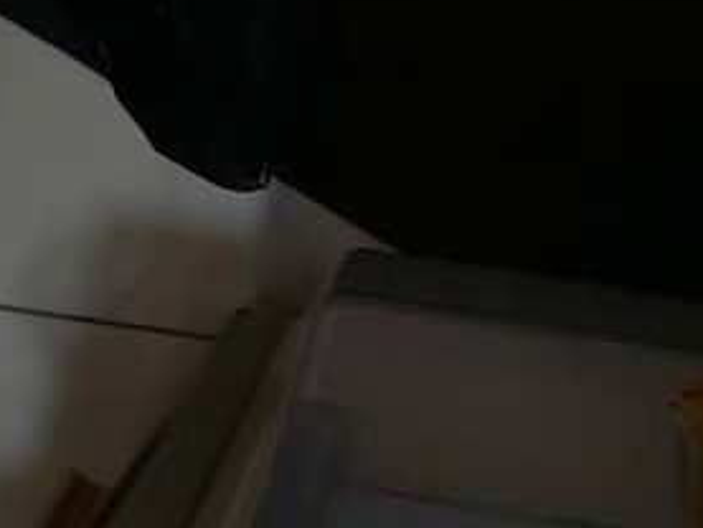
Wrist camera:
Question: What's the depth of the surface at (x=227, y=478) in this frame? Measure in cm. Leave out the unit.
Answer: 31.0

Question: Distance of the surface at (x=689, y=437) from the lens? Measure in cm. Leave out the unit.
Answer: 29.8

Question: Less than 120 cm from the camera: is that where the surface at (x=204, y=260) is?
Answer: Yes.

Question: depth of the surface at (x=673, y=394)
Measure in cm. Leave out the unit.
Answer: 31.4

